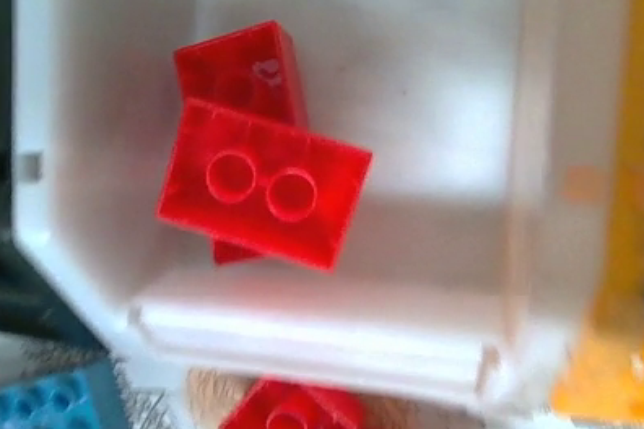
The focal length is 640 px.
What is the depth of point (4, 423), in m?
0.230
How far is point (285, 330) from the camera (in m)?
0.164
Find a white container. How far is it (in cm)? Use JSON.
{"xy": [360, 333], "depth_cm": 15.7}
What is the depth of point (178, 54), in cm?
18.2
